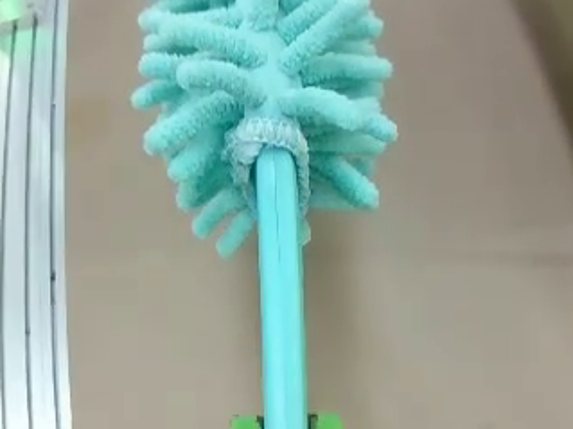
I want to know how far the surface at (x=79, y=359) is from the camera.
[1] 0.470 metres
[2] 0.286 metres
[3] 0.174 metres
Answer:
1
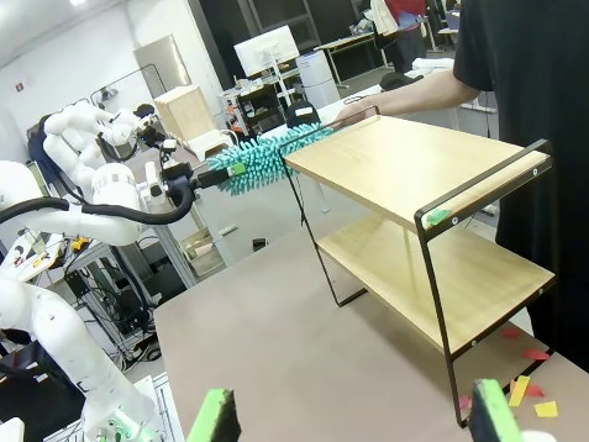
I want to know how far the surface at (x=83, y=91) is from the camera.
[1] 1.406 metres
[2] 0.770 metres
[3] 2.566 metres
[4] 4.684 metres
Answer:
4
